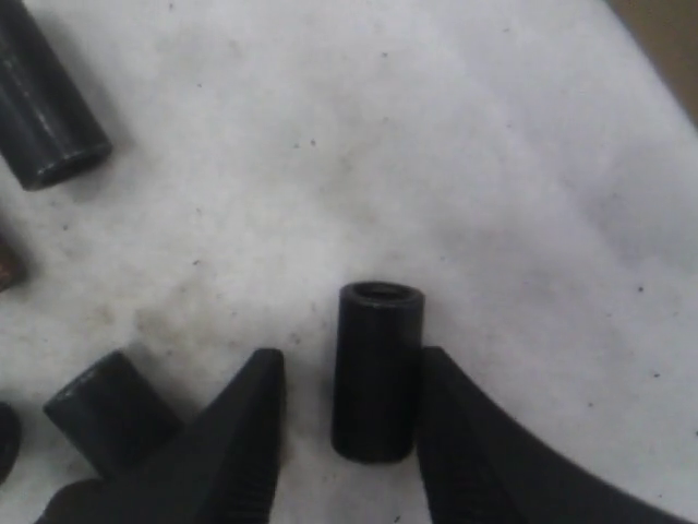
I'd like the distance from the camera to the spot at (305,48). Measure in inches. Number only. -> 4.2
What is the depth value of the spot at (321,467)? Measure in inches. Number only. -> 4.8
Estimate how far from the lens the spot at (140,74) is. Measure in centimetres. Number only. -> 10.7
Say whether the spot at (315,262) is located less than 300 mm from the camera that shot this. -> yep
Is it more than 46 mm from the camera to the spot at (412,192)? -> yep
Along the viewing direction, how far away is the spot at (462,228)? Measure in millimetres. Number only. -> 113
